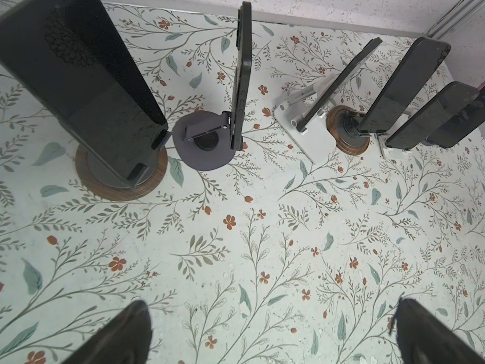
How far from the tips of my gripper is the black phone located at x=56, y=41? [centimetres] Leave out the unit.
19.4
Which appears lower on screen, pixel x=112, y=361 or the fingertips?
pixel x=112, y=361
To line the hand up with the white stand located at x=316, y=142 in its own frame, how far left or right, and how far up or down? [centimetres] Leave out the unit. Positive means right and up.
[7.0, -7.6]
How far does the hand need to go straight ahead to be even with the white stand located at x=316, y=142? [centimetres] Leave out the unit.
34.5
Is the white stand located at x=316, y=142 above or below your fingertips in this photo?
above
